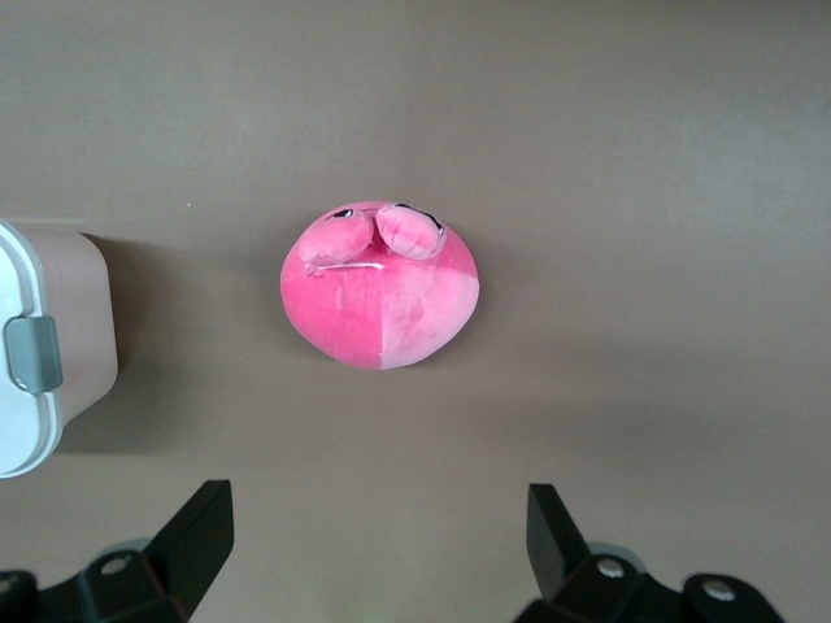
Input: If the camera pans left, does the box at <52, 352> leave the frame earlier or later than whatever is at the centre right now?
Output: later
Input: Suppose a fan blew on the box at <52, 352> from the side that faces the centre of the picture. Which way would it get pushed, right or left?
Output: left
